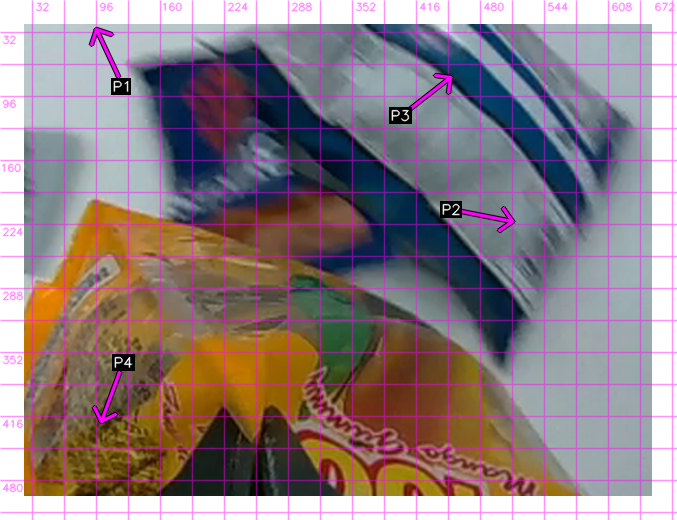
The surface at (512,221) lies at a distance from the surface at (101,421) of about 0.30 meters.
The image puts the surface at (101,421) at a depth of 0.17 meters.
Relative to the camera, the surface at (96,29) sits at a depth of 0.55 meters.
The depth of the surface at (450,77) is 0.41 meters.
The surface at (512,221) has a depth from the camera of 0.43 meters.
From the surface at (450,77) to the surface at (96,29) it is 0.26 meters.
